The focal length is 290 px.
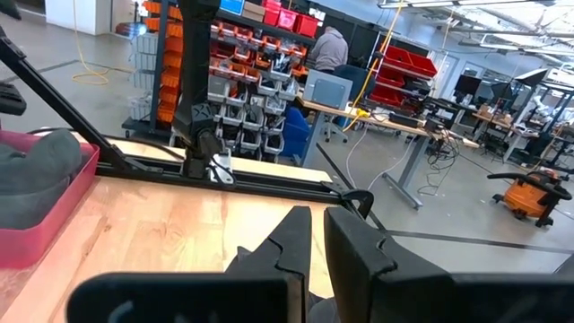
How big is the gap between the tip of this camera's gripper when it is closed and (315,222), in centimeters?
53.8

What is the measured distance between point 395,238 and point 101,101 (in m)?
3.103

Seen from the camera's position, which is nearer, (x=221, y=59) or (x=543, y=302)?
(x=543, y=302)

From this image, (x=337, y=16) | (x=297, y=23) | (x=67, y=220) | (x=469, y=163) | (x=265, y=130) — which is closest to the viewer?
(x=67, y=220)

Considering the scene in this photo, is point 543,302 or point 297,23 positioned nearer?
point 543,302

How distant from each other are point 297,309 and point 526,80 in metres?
6.212

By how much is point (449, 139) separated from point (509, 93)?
3257 mm

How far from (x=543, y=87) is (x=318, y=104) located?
4681mm

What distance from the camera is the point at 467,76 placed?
15.303 feet

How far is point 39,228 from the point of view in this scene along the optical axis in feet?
1.136

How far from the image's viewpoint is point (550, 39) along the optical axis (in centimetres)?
458.8

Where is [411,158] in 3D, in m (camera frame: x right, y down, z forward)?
(1.290, -0.047, 3.025)

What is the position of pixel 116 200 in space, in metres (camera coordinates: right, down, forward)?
(-0.312, 0.069, 0.523)

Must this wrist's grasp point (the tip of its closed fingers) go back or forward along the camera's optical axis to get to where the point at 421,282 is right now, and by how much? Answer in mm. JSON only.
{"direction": "back", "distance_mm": 66}

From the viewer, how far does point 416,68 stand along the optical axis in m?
4.570

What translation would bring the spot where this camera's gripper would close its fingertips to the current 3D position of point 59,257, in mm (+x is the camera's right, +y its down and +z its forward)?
(-319, 110, 278)

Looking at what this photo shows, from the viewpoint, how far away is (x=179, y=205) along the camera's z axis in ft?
1.833

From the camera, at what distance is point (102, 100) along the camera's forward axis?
302.4 centimetres

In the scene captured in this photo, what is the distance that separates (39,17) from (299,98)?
532.4 centimetres

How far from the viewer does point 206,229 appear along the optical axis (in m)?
0.519

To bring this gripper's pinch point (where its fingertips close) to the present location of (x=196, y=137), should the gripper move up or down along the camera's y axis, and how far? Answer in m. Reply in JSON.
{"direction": "up", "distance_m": 0.068}

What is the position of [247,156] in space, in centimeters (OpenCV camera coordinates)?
(-33.9, -5.3, 246.3)

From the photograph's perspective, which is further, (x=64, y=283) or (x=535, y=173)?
(x=535, y=173)

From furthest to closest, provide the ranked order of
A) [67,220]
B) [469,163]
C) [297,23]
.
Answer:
[469,163]
[297,23]
[67,220]

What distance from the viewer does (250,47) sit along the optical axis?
2040 millimetres

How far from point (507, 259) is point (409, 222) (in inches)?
32.71

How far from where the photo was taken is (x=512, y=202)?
3395 mm
